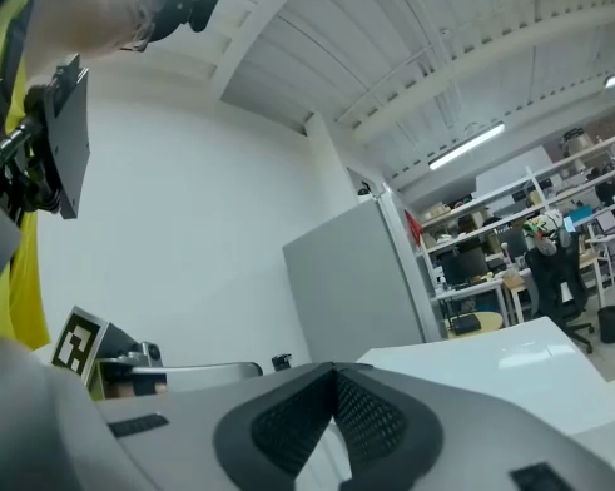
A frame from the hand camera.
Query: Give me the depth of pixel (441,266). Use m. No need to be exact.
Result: 2.4 m.
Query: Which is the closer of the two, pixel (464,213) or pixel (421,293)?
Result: Pixel (421,293).
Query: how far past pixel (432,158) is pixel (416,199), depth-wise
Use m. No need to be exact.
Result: 0.5 m.
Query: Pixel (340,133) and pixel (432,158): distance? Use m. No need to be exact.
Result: 2.1 m.
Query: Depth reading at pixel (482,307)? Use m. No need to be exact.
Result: 2.0 m.
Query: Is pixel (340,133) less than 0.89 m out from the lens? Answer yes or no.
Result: No.
